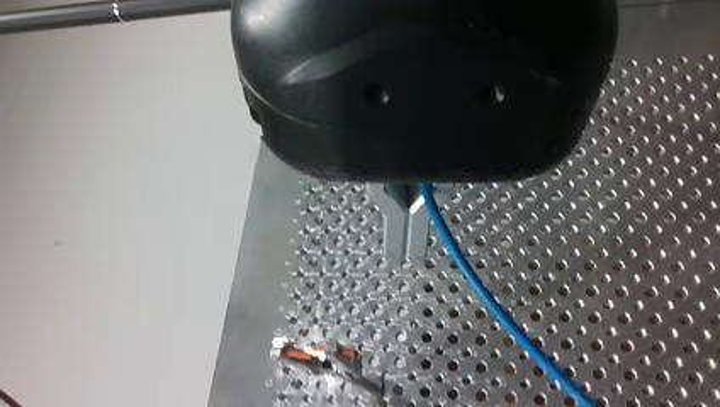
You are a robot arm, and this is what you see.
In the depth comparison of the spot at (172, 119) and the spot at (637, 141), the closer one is the spot at (637, 141).
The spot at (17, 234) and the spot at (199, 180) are 0.58 m apart.
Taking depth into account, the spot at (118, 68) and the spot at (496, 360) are 1.70 m apart.
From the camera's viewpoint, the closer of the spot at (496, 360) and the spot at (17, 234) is the spot at (496, 360).
